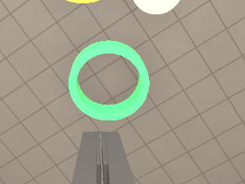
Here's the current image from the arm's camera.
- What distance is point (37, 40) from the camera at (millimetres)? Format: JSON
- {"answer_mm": 347}
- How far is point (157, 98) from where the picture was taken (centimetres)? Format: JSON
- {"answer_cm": 38.8}
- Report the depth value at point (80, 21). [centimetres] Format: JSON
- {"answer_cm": 34.2}
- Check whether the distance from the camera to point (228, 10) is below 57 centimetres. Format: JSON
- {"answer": true}
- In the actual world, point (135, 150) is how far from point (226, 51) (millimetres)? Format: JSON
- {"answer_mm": 171}
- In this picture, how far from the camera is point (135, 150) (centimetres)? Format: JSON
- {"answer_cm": 41.6}
